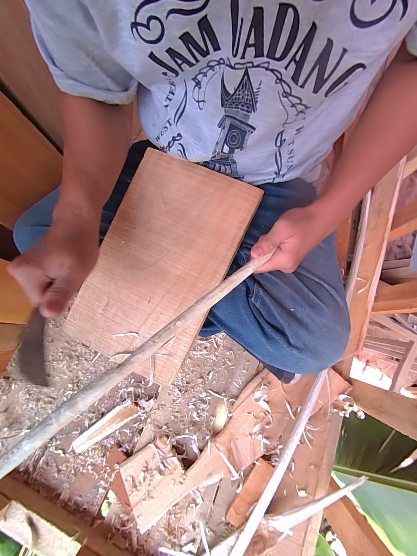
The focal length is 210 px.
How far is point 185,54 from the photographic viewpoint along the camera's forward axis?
0.21 m

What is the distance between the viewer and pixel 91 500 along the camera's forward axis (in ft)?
1.34

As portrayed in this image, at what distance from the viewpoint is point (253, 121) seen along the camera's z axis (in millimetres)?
237

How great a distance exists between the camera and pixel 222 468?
39.9 cm

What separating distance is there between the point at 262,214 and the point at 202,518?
56.2 centimetres

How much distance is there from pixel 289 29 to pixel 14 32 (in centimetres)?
38.4

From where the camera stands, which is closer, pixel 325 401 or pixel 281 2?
pixel 281 2

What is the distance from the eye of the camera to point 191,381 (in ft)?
1.51

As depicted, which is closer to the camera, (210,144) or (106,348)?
(210,144)

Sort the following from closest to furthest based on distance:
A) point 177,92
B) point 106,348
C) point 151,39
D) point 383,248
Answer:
1. point 151,39
2. point 177,92
3. point 106,348
4. point 383,248

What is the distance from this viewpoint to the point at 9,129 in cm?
32.2

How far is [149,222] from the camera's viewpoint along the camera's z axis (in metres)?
0.33

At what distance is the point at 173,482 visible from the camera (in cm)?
39.4

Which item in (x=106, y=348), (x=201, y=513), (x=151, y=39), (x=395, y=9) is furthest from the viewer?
(x=201, y=513)

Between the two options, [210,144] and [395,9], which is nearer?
[395,9]

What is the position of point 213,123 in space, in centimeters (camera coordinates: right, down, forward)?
(0.7, -19.2, 26.4)

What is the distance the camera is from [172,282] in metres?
0.32

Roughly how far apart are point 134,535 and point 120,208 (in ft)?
1.93

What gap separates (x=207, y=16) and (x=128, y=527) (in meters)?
0.73

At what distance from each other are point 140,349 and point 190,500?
0.43 meters

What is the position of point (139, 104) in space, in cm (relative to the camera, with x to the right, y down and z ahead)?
(-11.3, -28.6, 34.9)

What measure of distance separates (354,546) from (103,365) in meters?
0.52

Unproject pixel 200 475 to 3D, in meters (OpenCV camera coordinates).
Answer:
(-0.015, 0.371, 0.397)
